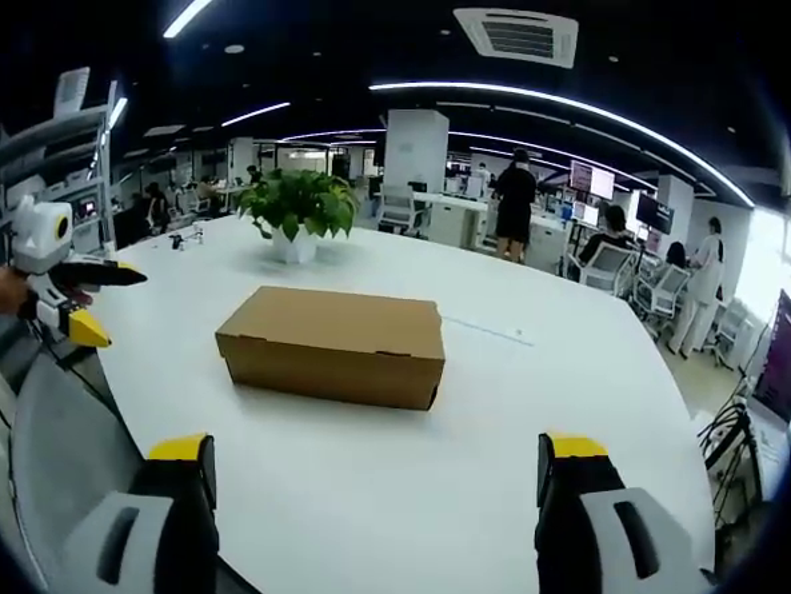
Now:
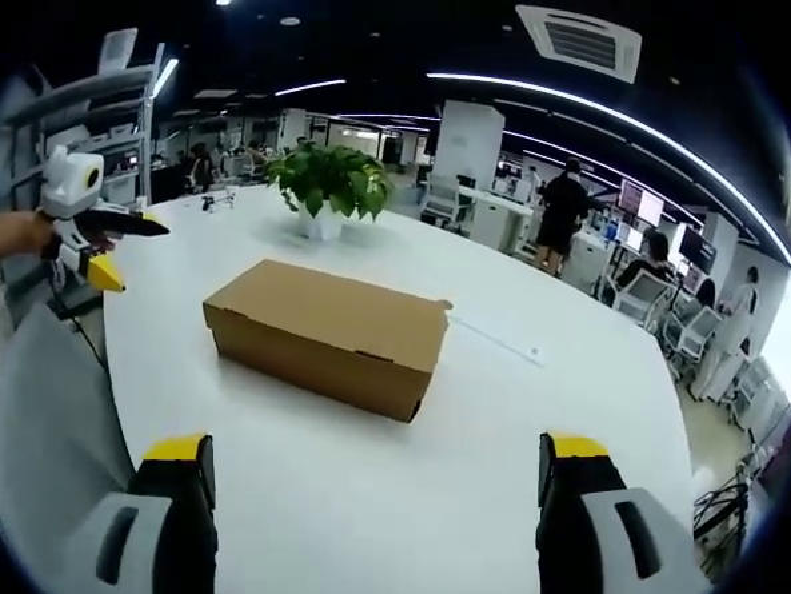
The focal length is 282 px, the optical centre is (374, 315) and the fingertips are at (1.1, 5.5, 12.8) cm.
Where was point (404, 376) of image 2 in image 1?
[421, 367]
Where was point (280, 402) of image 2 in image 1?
[300, 414]
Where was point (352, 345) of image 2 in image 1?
[371, 347]
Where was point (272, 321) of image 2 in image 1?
[289, 339]
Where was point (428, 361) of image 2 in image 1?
[438, 351]
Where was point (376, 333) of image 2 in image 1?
[385, 335]
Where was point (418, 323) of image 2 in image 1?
[418, 322]
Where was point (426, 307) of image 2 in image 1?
[421, 308]
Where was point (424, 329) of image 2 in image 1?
[425, 325]
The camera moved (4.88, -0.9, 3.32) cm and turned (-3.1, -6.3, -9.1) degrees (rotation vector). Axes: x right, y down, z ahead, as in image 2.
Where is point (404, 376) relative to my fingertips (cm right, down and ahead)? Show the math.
Match in image 1: (421, 367)
Lens distortion: small
Without the rotation = (421, 367) rotated by (3.1, 6.3, 9.1) degrees = (445, 362)
Parallax in x = 445 - 404 = 41 px
Pixels from centre = 445 - 374 = 71 px
Depth = (focal length * move right - pixels from centre * move ahead) / parallax = (282 * 4.88 - 71 * 3.32) / 41 = (1376.16 - 235.72) / 41 = 1140.44 / 41 = 27.8 cm
Right of the camera ≈ 3.1 cm
Down from the camera ≈ 6.1 cm
Offset = (right, down, depth) - fingertips = (3.1, 6.1, 27.8) - (1.1, 5.5, 12.8) = (2.0, 0.6, 15.0) cm
Between the fingers? no
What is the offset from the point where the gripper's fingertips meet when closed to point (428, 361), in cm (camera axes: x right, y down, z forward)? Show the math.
Match in image 1: (438, 351)
Lens distortion: small
Without the rotation = (438, 351) rotated by (3.1, 6.3, 9.1) degrees = (465, 349)
Parallax in x = 465 - 428 = 37 px
Pixels from centre = 465 - 374 = 91 px
Depth = (focal length * move right - pixels from centre * move ahead) / parallax = (282 * 4.88 - 91 * 3.32) / 37 = (1376.16 - 302.12) / 37 = 1074.04 / 37 = 29.0 cm
Right of the camera ≈ 5.8 cm
Down from the camera ≈ 4.8 cm
Offset = (right, down, depth) - fingertips = (5.8, 4.8, 29.0) - (1.1, 5.5, 12.8) = (4.7, -0.7, 16.2) cm
Between the fingers? no
